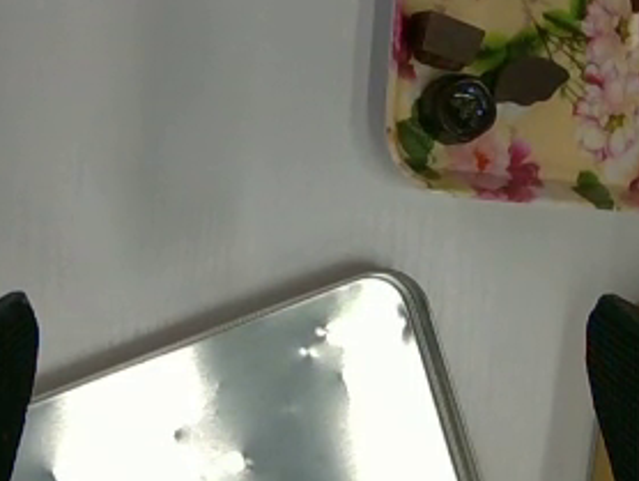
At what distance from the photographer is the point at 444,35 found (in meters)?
0.325

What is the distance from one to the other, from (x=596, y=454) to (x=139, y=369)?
7.78 inches

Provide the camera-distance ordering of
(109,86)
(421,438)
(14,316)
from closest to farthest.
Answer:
1. (14,316)
2. (109,86)
3. (421,438)

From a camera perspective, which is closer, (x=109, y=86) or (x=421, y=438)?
(x=109, y=86)

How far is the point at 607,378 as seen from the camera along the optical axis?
5.49 inches

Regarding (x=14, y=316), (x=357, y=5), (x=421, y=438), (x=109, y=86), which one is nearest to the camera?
(x=14, y=316)

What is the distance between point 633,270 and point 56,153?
0.241 metres

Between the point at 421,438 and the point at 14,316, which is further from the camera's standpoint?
the point at 421,438

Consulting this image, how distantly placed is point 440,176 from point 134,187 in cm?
11.4

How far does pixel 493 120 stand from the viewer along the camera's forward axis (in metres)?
0.342

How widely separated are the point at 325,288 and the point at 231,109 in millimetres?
75

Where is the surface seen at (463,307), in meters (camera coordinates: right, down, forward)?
(0.057, 0.026, 0.361)

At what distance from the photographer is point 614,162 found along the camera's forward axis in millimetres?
374

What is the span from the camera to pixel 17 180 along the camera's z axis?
1.001 ft

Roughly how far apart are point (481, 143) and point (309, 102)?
0.072 m

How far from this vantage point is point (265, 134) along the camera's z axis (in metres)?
0.330

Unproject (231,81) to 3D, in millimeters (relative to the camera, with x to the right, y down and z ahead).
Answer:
(-32, -57, 324)

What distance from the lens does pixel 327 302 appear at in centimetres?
34.1

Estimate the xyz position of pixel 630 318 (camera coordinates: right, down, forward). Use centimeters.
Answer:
(4.5, 1.1, 13.1)

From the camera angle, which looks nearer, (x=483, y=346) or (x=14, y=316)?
(x=14, y=316)

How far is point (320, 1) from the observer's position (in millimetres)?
331

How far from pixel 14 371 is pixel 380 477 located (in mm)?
238

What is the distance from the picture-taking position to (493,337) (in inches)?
14.44
